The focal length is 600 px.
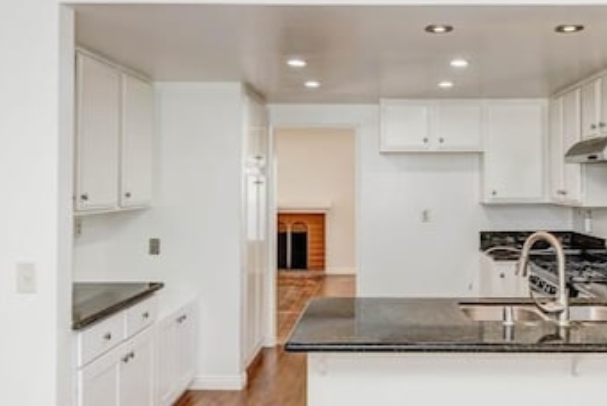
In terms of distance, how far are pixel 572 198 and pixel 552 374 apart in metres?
2.29

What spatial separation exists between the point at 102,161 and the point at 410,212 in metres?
2.81

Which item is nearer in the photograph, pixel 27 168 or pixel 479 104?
pixel 27 168

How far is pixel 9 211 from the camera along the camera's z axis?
2.53m

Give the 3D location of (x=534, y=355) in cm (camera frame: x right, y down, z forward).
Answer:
(92, 60, 232)

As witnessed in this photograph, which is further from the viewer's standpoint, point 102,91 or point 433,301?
point 102,91

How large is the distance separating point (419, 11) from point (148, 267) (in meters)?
2.91

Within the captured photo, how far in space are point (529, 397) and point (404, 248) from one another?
121 inches

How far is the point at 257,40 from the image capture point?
120 inches

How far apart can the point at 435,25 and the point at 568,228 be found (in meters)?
3.19

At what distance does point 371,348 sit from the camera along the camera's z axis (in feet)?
7.12

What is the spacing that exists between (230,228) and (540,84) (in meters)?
2.51

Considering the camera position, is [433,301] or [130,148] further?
[130,148]

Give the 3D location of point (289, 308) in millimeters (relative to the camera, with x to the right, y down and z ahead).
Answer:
(-145, 1267, 7321)

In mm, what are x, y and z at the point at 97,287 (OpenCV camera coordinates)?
(-1220, 503, 3774)

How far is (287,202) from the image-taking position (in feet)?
33.9

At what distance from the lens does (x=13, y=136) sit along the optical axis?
2524 millimetres

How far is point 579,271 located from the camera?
12.5 feet

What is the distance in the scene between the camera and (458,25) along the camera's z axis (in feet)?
8.70

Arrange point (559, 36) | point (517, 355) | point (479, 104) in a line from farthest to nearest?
point (479, 104), point (559, 36), point (517, 355)

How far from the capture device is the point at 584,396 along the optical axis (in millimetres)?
2338

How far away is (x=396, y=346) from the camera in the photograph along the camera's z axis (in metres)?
2.16

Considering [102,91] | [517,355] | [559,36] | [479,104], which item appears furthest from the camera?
[479,104]
